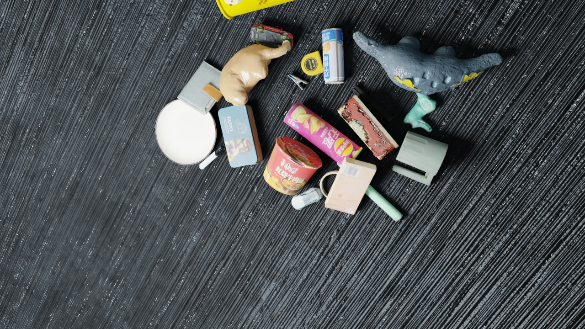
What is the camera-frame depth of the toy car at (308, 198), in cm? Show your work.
Edge pixels: (291, 205), (321, 191)
Physical size across the view ≈ 9.0 cm
Size in pixels = √((321 - 291)² + (205 - 191)²) = 33 px
Focal length ≈ 420 px
Depth = focal length · physical size / size in pixels = 420 · 9.0 / 33 = 114.5 cm
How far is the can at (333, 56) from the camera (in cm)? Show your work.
Edge pixels: (332, 28), (334, 84)
Physical size across the view ≈ 14.4 cm
Size in pixels = √((334 - 332)² + (84 - 28)²) = 56 px
Depth = focal length · physical size / size in pixels = 420 · 14.4 / 56 = 108.0 cm
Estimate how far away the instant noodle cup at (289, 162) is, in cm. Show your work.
Edge pixels: (303, 143), (279, 192)
Physical size across the view ≈ 14.3 cm
Size in pixels = √((303 - 279)² + (192 - 143)²) = 55 px
Depth = focal length · physical size / size in pixels = 420 · 14.3 / 55 = 109.2 cm
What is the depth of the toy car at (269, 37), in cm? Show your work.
Edge pixels: (250, 31), (293, 43)
Physical size across the view ≈ 11.9 cm
Size in pixels = √((293 - 250)² + (43 - 31)²) = 45 px
Depth = focal length · physical size / size in pixels = 420 · 11.9 / 45 = 111.1 cm
